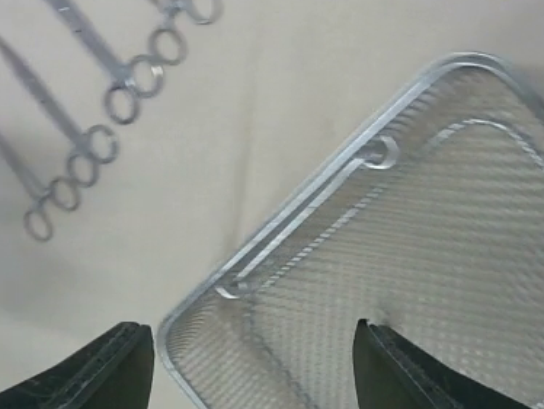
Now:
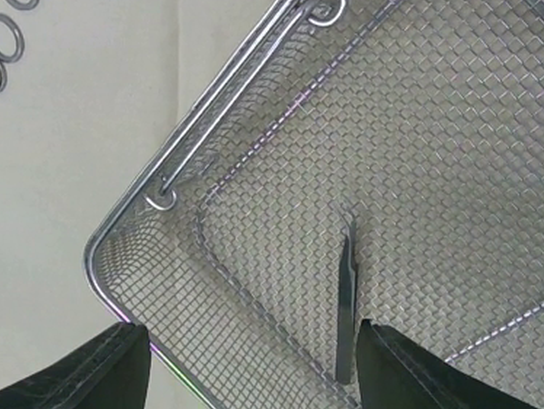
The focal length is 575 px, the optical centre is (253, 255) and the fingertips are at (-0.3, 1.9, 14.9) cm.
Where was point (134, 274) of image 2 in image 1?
[193, 350]
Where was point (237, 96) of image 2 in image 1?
[303, 213]
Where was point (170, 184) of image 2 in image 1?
[241, 277]
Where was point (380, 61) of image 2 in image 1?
[415, 191]
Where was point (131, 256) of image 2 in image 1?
[192, 334]
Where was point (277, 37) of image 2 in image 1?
[339, 175]
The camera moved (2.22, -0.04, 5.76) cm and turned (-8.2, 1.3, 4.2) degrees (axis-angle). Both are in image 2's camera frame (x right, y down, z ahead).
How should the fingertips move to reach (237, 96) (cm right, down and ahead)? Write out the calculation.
Same point in image 1: (303, 213)
Lens distortion: small
With the camera's turn undone = (303, 213) rotated by (8.2, -1.3, -4.2) degrees = (284, 126)
Disparity in x = 284 - 237 = 47 px
Pixels from centre = 284 - 253 = 31 px
Depth = (focal length · move right - pixels from centre · move ahead) / disparity = (575 · 2.22 - 31 · 5.76) / 47 = (1276.5 - 178.56) / 47 = 1097.94 / 47 = 23.4 cm
Right of the camera = (x - centre x) · depth / focal length = (237 - 253) · 23.4 / 575 = -0.7 cm
Down from the camera = (y - centre y) · depth / focal length = (96 - 255) · 23.4 / 575 = -6.5 cm
Offset = (right, down, depth) - fingertips = (-0.7, -6.5, 23.4) - (-0.3, 1.9, 14.9) = (-0.4, -8.4, 8.5) cm
Is that point where the fingertips would close? no
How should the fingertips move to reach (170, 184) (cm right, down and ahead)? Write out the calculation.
Same point in image 1: (241, 277)
Lens distortion: small
With the camera's turn undone = (241, 277) rotated by (8.2, -1.3, -4.2) degrees = (226, 196)
Disparity in x = 226 - 170 = 56 px
Pixels from centre = 226 - 253 = -27 px
Depth = (focal length · move right - pixels from centre · move ahead) / disparity = (575 · 2.22 - (-27) · 5.76) / 56 = (1276.5 - (-155.52)) / 56 = 1432.02 / 56 = 25.6 cm
Right of the camera = (x - centre x) · depth / focal length = (170 - 253) · 25.6 / 575 = -3.7 cm
Down from the camera = (y - centre y) · depth / focal length = (184 - 255) · 25.6 / 575 = -3.2 cm
Offset = (right, down, depth) - fingertips = (-3.7, -3.2, 25.6) - (-0.3, 1.9, 14.9) = (-3.4, -5.1, 10.7) cm
Is that point where the fingertips would close? no
